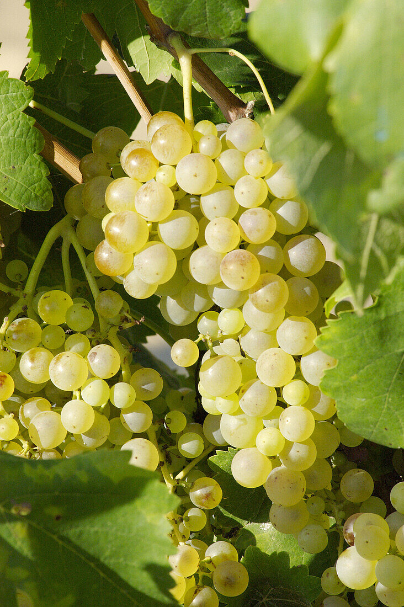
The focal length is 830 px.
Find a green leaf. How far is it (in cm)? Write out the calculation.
Position in the image: (237, 493)
Edges: (214, 455), (259, 521)
Span in pixels = sqrt((259 - 214)^2 + (521 - 455)^2) = 80 px
Real span ≈ 3.2 cm
Depth = focal length * real span / span in pixels = 830 * 3.2 / 80 = 33.2 cm
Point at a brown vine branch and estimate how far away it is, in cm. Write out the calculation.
Position in the image: (116, 65)
Edges: (85, 12), (149, 118)
Span in pixels = sqrt((149 - 85)^2 + (118 - 12)^2) = 124 px
Real span ≈ 4.9 cm
Depth = focal length * real span / span in pixels = 830 * 4.9 / 124 = 32.8 cm
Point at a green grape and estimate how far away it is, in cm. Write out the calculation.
Position in the image: (355, 570)
Edges: (341, 554), (370, 585)
Span in pixels = sqrt((370 - 341)^2 + (585 - 554)^2) = 42 px
Real span ≈ 1.5 cm
Depth = focal length * real span / span in pixels = 830 * 1.5 / 42 = 29.6 cm
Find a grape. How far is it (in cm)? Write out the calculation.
Position in the image: (155, 262)
Edges: (134, 256), (175, 269)
Span in pixels = sqrt((175 - 134)^2 + (269 - 256)^2) = 43 px
Real span ≈ 1.5 cm
Depth = focal length * real span / span in pixels = 830 * 1.5 / 43 = 29.0 cm
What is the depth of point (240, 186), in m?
0.281
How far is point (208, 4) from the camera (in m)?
0.278
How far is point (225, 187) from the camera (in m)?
0.285
